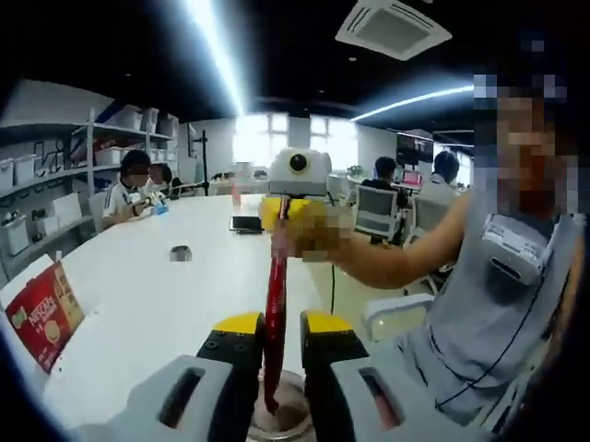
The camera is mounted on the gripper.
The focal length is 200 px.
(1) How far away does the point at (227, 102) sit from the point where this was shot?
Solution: approximately 155.0 in
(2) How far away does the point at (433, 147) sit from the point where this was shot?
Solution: approximately 83.9 in
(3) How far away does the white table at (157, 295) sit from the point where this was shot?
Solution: approximately 16.5 in
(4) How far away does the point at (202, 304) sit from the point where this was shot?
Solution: approximately 16.4 in
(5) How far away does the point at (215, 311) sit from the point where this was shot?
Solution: approximately 15.7 in
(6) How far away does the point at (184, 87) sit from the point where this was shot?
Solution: approximately 106.8 in
